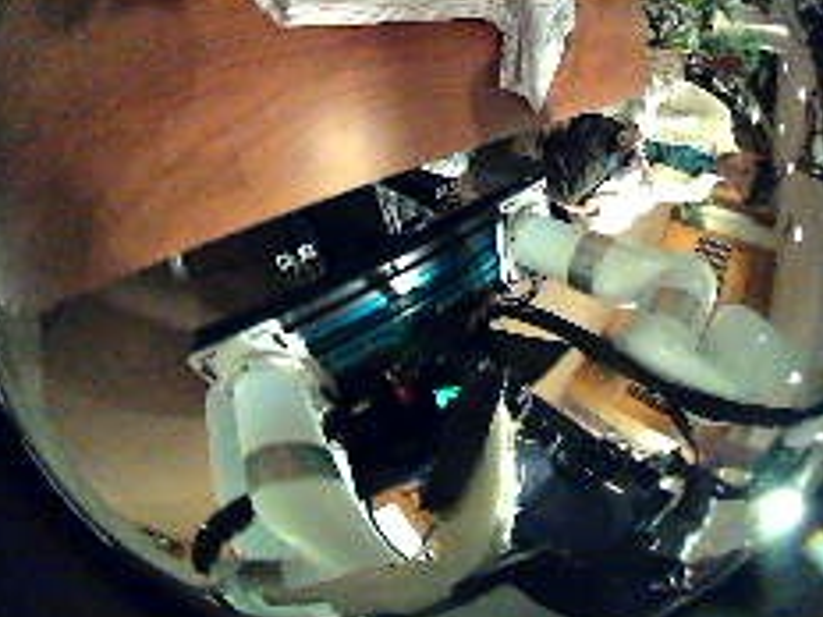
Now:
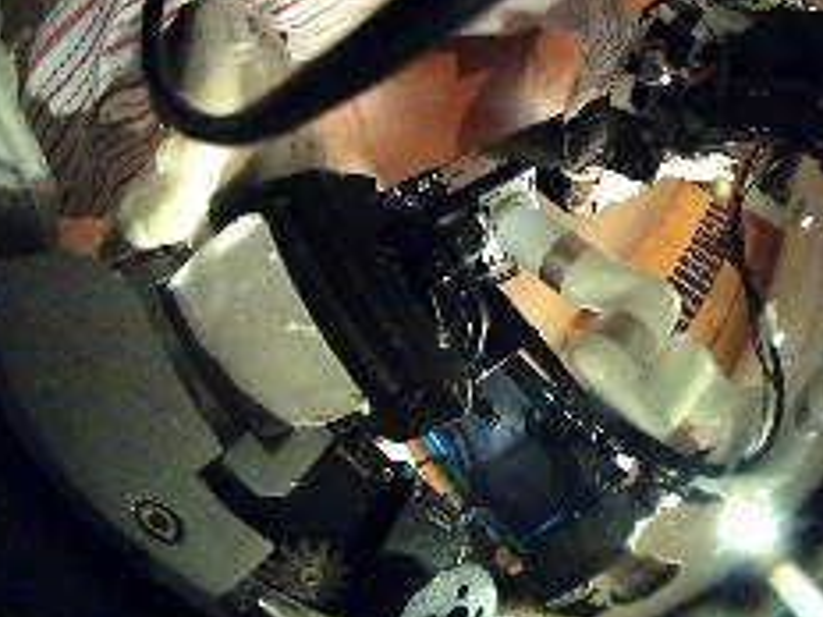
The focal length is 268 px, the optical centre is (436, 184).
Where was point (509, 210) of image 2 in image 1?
[526, 221]
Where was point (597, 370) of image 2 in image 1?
[657, 343]
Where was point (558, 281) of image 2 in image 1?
[589, 281]
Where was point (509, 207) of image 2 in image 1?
[526, 217]
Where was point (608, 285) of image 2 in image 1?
[640, 273]
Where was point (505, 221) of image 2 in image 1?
[524, 232]
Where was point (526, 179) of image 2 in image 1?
[539, 189]
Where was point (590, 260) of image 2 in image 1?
[618, 253]
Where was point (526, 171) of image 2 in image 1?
[538, 181]
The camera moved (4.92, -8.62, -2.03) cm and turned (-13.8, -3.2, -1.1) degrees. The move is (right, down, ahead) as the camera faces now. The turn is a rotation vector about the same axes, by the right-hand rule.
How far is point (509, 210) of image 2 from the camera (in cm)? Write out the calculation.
In image 1: (526, 221)
Lens distortion: small
Corrected for the turn = (526, 221) rotated by (13.8, 3.2, 1.1) degrees = (542, 158)
Disparity in y = 158 − 210 = -52 px
Pixels from centre = 158 − 184 = -26 px
Depth = (focal length × move down − pixels from centre × move ahead) / disparity = (268 × (-8.62) − (-26) × (-2.03)) / (-52) = (-2310.16 − 52.78) / (-52) = -2362.94 / (-52) = 45.4 cm
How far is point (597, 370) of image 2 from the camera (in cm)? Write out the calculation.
In image 1: (657, 343)
Lens distortion: too large to triangulate
Estimated depth ≈ 23.3 cm
